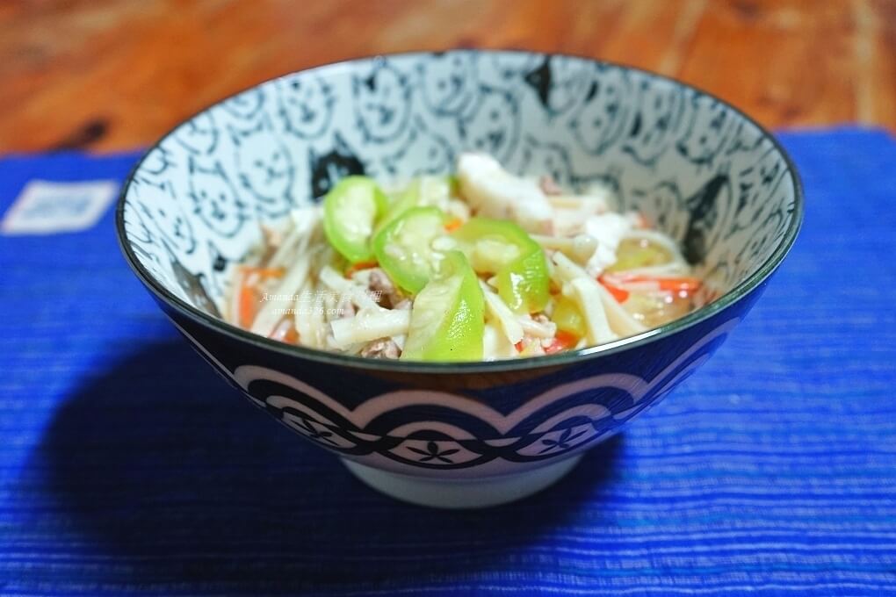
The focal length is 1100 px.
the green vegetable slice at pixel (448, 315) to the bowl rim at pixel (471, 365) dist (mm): 39
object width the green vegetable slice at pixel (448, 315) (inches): 0.6
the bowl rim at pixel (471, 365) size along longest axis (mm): 131
